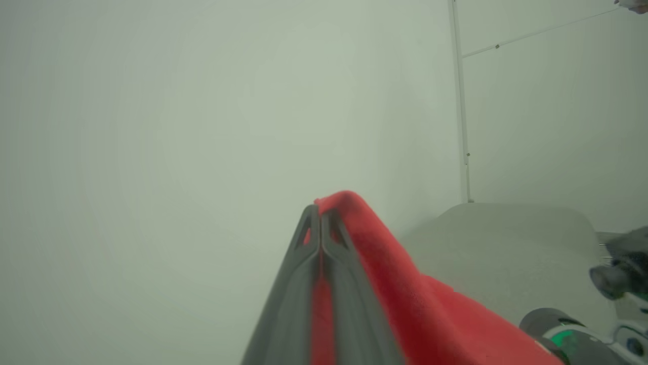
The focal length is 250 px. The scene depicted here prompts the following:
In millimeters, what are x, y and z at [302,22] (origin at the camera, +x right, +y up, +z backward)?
(-67, 480, -679)

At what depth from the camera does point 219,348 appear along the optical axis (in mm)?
554

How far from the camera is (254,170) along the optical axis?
1.977ft

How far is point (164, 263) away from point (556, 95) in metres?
1.592

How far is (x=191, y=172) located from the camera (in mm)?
500

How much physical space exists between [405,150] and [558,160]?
2.460 feet

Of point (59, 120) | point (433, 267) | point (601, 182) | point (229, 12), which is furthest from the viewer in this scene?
point (601, 182)

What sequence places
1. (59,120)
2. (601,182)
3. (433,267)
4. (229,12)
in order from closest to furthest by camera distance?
(59,120)
(229,12)
(433,267)
(601,182)

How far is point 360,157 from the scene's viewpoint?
89.6 cm

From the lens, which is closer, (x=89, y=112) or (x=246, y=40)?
(x=89, y=112)

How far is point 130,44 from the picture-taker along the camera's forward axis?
41.5 cm

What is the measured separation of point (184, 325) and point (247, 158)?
38.6 centimetres

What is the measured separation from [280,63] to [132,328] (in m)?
0.671

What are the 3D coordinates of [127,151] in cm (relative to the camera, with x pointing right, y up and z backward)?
(-35.3, 7.4, -42.2)

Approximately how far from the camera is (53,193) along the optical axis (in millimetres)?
355

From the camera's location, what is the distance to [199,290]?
1.703 feet

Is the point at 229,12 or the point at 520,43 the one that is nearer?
the point at 229,12

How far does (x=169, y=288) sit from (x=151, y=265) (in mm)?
59

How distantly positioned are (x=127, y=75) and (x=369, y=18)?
0.821 metres

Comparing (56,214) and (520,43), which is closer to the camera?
(56,214)

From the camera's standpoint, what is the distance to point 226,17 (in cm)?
53.6

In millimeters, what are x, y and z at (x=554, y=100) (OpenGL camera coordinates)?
(1038, 423, -1070)

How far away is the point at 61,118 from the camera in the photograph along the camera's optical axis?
1.170 ft
